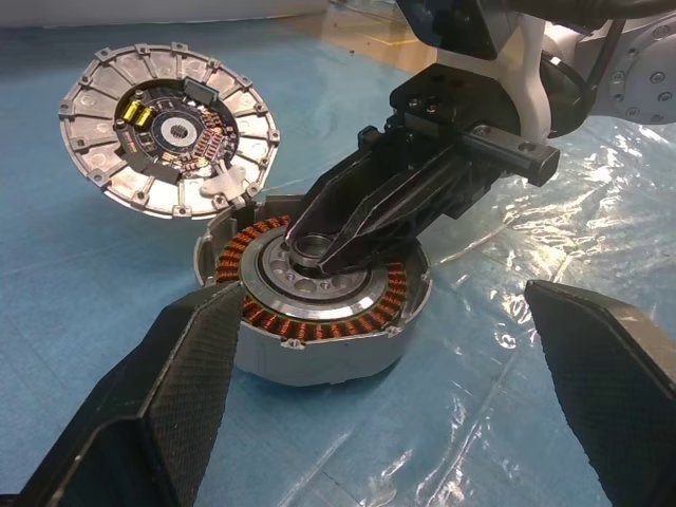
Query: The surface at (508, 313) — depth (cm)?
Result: 22.6 centimeters.
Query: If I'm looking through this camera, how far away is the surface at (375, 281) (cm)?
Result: 17.0 centimeters.
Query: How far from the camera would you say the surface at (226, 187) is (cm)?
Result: 19.1 centimeters.
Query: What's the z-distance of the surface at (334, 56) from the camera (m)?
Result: 0.612 meters.
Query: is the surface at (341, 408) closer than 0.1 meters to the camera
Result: No.
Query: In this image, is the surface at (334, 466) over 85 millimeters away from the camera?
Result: Yes.
